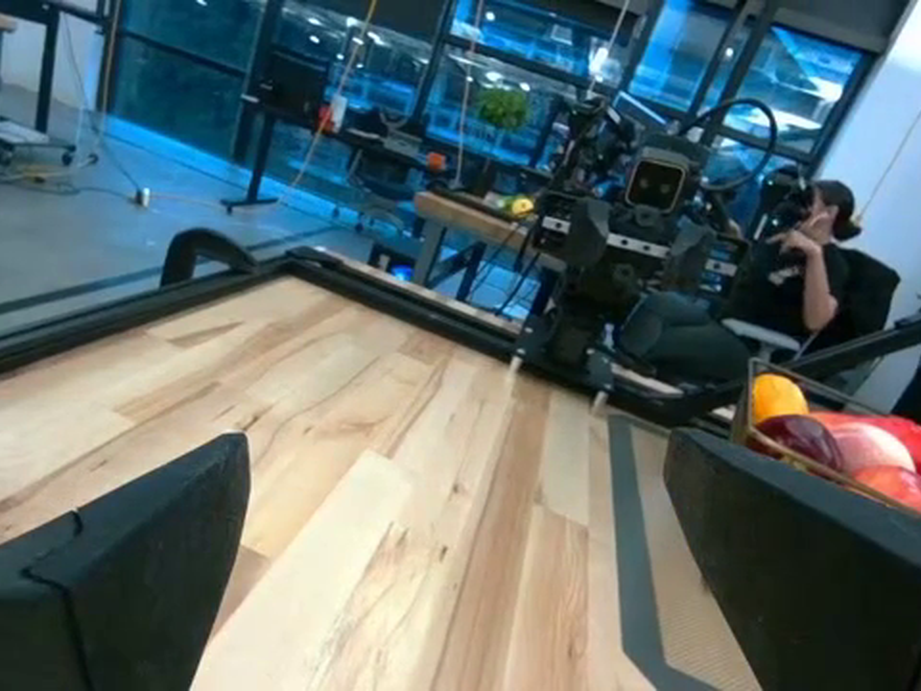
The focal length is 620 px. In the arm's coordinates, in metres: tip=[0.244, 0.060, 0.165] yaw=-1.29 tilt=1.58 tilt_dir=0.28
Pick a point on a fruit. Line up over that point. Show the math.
Fruit: at (887, 478)
Spot straight below the gripper: below the image
Offset right in the image ≈ 0.354 m
Offset up in the image ≈ 0.268 m
Image right, in the arm's axes = (cos(yaw), sin(yaw)) = (cos(-1.29), sin(-1.29)) = (0.277, -0.961)
Image up, in the arm's axes = (-sin(yaw), cos(yaw)) = (0.961, 0.277)
Move = offset right × image right + offset up × image up = 0.354 × (0.277, -0.961) + 0.268 × (0.961, 0.277) = (0.356, -0.266) m
New position = tip + move = (0.244, 0.060) + (0.356, -0.266) = (0.600, -0.206) m
Length of the move = √(0.356² + (-0.266)²) = 0.444 m
Lined up to begin with (within 0.02 m)? 0.444 ≥ 0.02, so no
